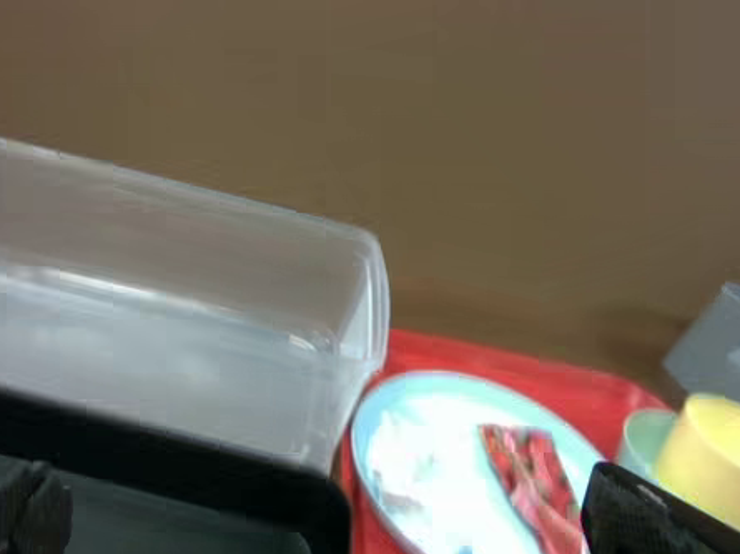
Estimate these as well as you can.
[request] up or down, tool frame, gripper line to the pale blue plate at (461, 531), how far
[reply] 0.186 m down
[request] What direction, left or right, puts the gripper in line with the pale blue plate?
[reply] right
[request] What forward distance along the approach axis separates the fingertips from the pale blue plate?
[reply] around 0.152 m
